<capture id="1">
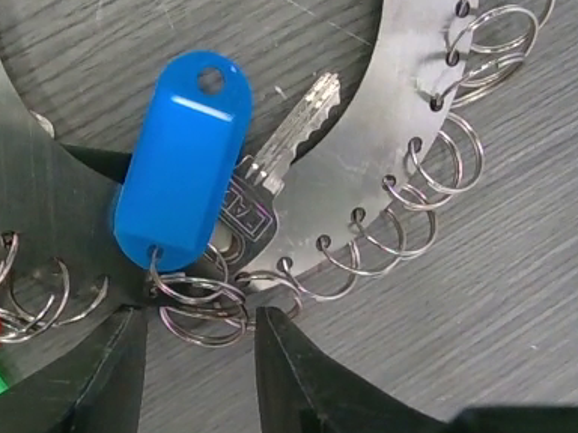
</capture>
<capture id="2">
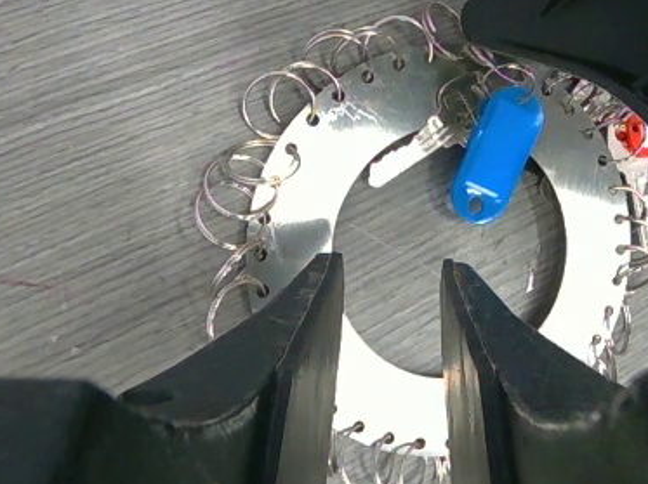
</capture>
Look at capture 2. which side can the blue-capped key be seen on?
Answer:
Right
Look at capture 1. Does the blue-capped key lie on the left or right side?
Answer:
Left
